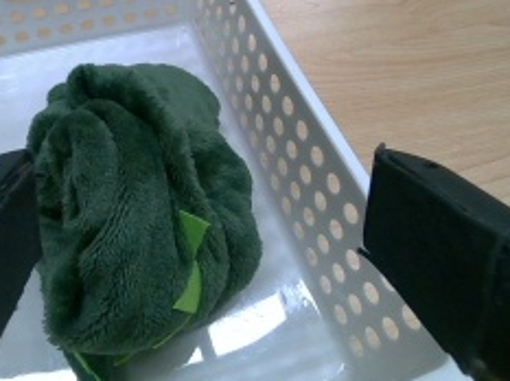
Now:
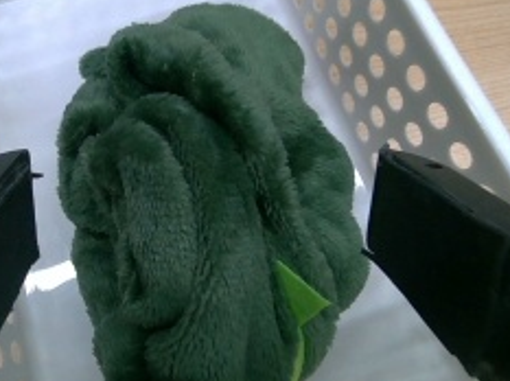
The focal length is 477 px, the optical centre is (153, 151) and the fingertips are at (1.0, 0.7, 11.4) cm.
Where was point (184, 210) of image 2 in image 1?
[111, 155]
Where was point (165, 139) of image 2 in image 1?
[102, 119]
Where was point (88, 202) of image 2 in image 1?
[46, 181]
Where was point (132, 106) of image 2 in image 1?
[81, 106]
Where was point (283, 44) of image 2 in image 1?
[203, 93]
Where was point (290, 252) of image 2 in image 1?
[189, 206]
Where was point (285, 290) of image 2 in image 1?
[183, 226]
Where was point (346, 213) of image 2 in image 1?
[244, 205]
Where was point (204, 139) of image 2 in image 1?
[129, 120]
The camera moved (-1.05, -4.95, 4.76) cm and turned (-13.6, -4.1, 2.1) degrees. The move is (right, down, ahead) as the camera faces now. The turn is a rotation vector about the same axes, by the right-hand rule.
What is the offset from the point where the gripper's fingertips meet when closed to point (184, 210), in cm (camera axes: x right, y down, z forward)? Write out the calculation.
Same point in image 1: (111, 155)
Lens distortion: small
Corrected for the turn = (111, 155) rotated by (13.6, 4.1, -2.1) degrees = (143, 41)
Disparity in y = 41 - 210 = -169 px
Pixels from centre = 41 - 151 = -110 px
Depth = (focal length * move down - pixels from centre * move ahead) / disparity = (477 * (-4.95) - (-110) * 4.76) / (-169) = (-2361.15 - (-523.6)) / (-169) = -1837.55 / (-169) = 10.9 cm
Right of the camera = (x - centre x) * depth / focal length = (184 - 153) * 10.9 / 477 = 0.7 cm
Down from the camera = (y - centre y) * depth / focal length = (210 - 151) * 10.9 / 477 = 1.3 cm
From the fingertips = (right, down, depth) - fingertips = (0.7, 1.3, 10.9) - (1.0, 0.7, 11.4) = (-0.3, 0.6, -0.5) cm
Is that point where the fingertips would close? yes
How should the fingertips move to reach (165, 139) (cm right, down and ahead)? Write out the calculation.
Same point in image 1: (102, 119)
Lens distortion: small
Corrected for the turn = (102, 119) rotated by (13.6, 4.1, -2.1) degrees = (132, 3)
Disparity in y = 3 - 139 = -136 px
Pixels from centre = 3 - 151 = -148 px
Depth = (focal length * move down - pixels from centre * move ahead) / disparity = (477 * (-4.95) - (-148) * 4.76) / (-136) = (-2361.15 - (-704.48)) / (-136) = -1656.67 / (-136) = 12.2 cm
Right of the camera = (x - centre x) * depth / focal length = (165 - 153) * 12.2 / 477 = 0.3 cm
Down from the camera = (y - centre y) * depth / focal length = (139 - 151) * 12.2 / 477 = -0.3 cm
From the fingertips = (right, down, depth) - fingertips = (0.3, -0.3, 12.2) - (1.0, 0.7, 11.4) = (-0.7, -1.0, 0.8) cm
Is that point where the fingertips would close? maybe
